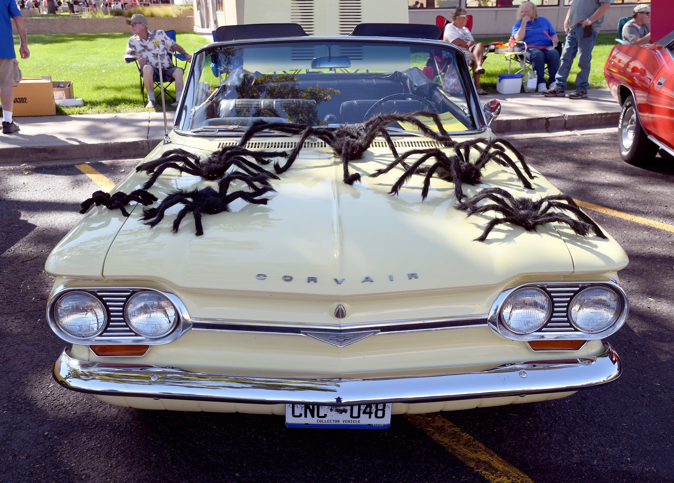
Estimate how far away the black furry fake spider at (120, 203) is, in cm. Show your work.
Endpoints: (79, 204), (156, 200)
Physical size: about 34.3 cm
Size in the image = sqrt((156 - 79)^2 + (204 - 200)^2) = 77 px
Focal length: about 540 px
Distance = focal length * physical size / size in the image = 540 * 34.3 / 77 = 240.5 cm
